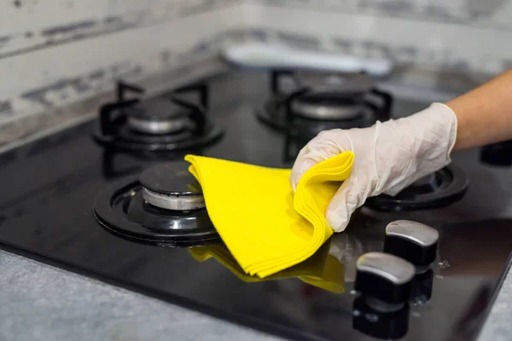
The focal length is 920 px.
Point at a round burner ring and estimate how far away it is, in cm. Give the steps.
Location: (158, 141)
Edge pixels: (96, 141), (223, 135)
Size in pixels = √((223 - 96)² + (141 - 135)²) = 127 px
True size ≈ 14.3 cm
Depth = focal length · true size / size in pixels = 920 · 14.3 / 127 = 103.6 cm
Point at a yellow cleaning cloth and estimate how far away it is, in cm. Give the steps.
Location: (269, 210)
Edge pixels: (206, 203), (323, 213)
Size in pixels = √((323 - 206)² + (213 - 203)²) = 117 px
True size ≈ 10.6 cm
Depth = focal length · true size / size in pixels = 920 · 10.6 / 117 = 83.4 cm
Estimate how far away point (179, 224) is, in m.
0.83
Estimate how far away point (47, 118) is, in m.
1.09
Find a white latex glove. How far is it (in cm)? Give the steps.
Location: (382, 158)
Edge pixels: (293, 188), (456, 127)
Size in pixels = √((456 - 293)² + (188 - 127)²) = 174 px
True size ≈ 16.7 cm
Depth = focal length · true size / size in pixels = 920 · 16.7 / 174 = 88.3 cm
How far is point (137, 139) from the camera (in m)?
1.04
